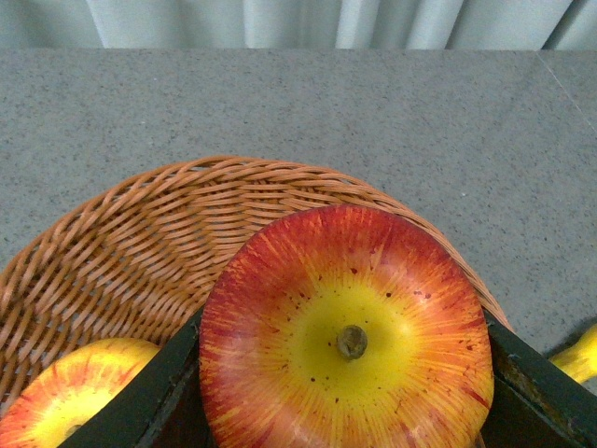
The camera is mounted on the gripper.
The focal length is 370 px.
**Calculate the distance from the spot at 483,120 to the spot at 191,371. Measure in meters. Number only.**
0.363

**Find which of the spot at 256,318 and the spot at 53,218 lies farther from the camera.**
spot at 53,218

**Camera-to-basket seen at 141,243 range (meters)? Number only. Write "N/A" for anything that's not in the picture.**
0.202

